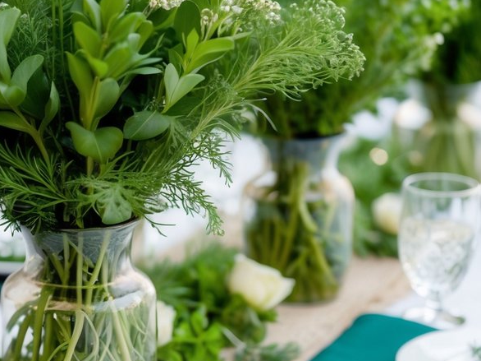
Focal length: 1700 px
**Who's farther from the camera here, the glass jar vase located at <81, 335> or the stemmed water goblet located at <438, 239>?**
the stemmed water goblet

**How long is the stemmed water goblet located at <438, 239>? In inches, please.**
approx. 5.0 inches

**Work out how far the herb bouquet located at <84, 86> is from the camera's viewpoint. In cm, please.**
approx. 106.4 centimeters

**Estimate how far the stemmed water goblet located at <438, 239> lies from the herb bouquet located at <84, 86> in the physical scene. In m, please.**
approx. 0.462 meters

